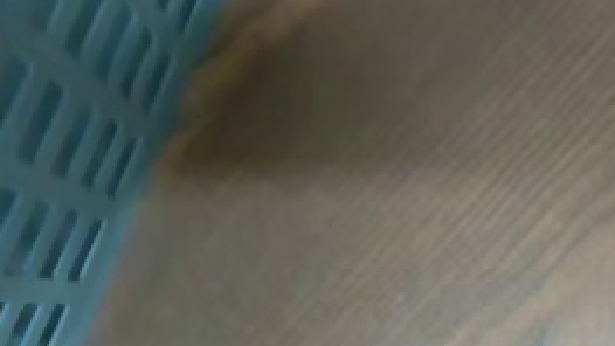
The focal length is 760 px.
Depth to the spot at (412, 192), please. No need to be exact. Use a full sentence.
The spot at (412, 192) appears at a camera distance of 35 cm.

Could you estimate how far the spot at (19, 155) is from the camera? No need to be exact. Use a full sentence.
The spot at (19, 155) has a depth from the camera of 26 cm.

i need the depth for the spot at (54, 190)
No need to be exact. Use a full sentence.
From where the picture was taken, the spot at (54, 190) is about 28 cm away.

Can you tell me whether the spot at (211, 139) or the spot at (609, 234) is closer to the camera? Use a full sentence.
In the depth comparison of the spot at (211, 139) and the spot at (609, 234), the closer one is the spot at (609, 234).

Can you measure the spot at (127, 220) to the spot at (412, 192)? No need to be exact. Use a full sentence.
Taking depth into account, the spot at (127, 220) and the spot at (412, 192) are 13 cm apart.

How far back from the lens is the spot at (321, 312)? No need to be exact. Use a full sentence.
The spot at (321, 312) lies at roughly 35 cm from the camera.

